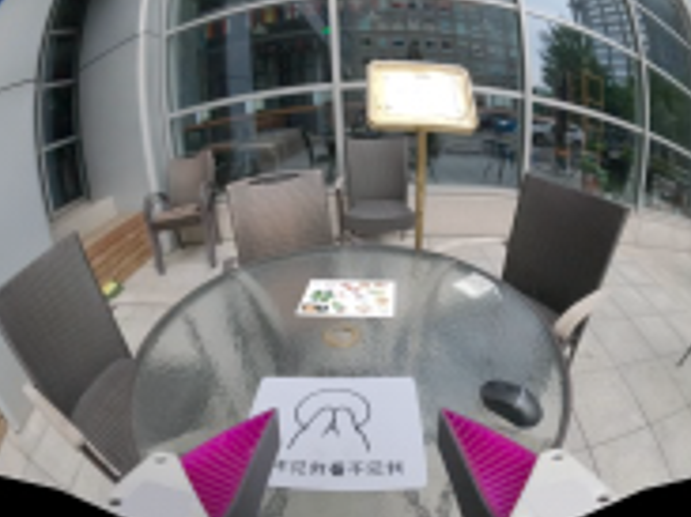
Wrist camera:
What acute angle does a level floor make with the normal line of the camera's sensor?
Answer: 25 degrees
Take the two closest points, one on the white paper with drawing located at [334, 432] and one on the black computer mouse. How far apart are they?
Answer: 3.9 in
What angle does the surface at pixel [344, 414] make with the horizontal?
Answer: 0 degrees
